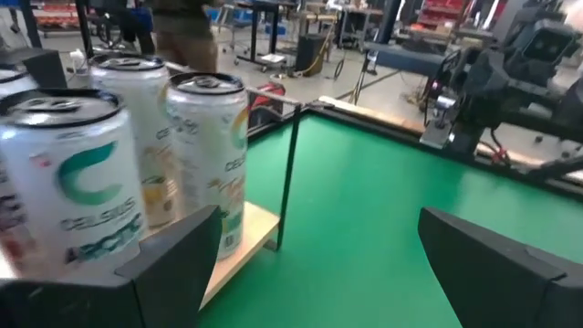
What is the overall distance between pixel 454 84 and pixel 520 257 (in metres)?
0.455

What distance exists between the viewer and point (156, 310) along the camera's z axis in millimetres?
65

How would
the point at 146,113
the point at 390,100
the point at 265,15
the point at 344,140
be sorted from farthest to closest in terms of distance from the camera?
the point at 265,15 → the point at 390,100 → the point at 344,140 → the point at 146,113

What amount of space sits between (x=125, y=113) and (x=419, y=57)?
42.06 inches

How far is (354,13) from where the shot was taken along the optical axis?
16.095 feet

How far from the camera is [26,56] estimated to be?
1.896 metres

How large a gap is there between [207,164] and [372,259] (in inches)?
9.59

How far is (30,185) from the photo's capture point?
5.42 inches

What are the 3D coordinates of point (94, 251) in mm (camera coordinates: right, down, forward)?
(-112, 50, 166)

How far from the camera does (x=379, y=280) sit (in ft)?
1.077

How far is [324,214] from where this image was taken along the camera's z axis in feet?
1.390

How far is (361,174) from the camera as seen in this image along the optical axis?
21.03 inches

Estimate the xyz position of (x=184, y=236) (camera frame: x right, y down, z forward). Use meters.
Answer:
(-0.028, 0.019, 0.078)

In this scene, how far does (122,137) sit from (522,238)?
0.516 m

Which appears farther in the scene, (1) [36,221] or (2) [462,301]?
(1) [36,221]

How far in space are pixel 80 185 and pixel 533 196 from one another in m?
0.670

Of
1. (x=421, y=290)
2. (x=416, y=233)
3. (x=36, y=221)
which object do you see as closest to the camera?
(x=36, y=221)

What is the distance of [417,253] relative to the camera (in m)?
0.373

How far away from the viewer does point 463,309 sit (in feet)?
0.272

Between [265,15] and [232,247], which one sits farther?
[265,15]

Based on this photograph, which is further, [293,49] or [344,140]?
[293,49]

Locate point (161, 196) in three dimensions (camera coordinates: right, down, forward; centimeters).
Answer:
(-12.4, 3.2, 28.4)

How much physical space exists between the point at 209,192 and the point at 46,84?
247.2 cm
